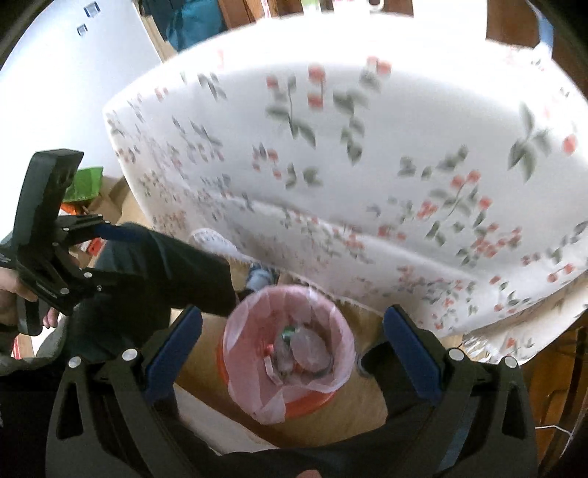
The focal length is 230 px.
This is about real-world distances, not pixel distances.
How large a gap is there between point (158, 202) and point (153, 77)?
0.411 metres

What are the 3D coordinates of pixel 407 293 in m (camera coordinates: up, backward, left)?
(-0.074, -0.306, -0.176)

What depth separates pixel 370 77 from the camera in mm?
98

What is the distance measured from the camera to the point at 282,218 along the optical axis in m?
0.314

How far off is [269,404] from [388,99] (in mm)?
520

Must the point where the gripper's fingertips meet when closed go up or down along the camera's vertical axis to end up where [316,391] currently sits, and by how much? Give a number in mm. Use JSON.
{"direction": "down", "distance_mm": 267}

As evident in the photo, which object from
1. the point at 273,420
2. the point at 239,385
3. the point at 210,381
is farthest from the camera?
the point at 210,381

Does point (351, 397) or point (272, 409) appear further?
point (351, 397)

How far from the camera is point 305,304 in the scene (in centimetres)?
52.8

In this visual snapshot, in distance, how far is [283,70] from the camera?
12.0cm

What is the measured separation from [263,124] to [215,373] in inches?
31.48

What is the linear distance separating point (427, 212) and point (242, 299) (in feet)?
2.053

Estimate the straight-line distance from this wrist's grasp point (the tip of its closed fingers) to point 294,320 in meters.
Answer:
0.556

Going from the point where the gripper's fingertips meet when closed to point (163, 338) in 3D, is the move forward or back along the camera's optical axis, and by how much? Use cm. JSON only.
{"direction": "back", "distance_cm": 5.1}

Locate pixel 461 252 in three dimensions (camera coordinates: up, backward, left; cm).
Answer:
(-0.7, -17.2, -16.3)

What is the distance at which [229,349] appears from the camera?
1.558 ft

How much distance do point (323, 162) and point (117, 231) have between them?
23.7 cm

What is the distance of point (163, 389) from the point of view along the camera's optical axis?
6.5 centimetres

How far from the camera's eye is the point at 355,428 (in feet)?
1.713

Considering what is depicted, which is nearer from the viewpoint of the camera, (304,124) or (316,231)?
(304,124)

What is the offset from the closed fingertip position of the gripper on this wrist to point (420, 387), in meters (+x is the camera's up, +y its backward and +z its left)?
(-0.021, 0.063, -0.051)

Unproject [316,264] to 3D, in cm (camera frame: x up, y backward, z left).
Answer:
(-3.4, -39.8, -4.5)

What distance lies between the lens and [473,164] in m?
0.103

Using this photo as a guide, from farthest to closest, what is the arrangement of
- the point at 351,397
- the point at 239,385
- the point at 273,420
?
the point at 351,397 > the point at 239,385 > the point at 273,420

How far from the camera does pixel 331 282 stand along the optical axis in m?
0.433

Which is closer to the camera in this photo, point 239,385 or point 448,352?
point 448,352

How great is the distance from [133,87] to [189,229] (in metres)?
0.517
